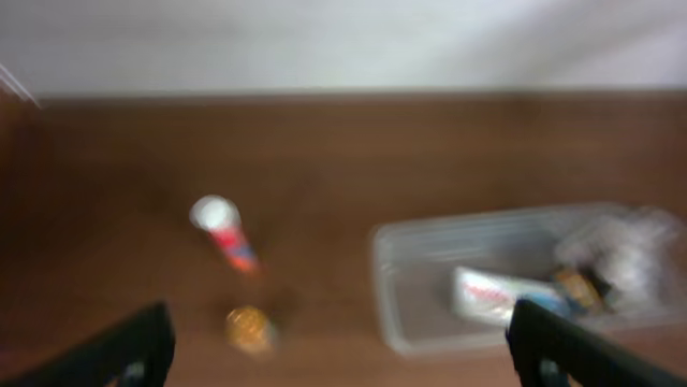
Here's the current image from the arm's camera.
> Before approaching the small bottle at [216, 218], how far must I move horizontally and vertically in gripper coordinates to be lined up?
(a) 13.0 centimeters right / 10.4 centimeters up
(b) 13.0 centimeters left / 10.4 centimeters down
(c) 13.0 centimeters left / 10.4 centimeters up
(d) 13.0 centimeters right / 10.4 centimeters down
(b)
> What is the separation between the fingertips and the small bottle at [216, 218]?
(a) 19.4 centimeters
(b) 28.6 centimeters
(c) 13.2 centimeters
(b)
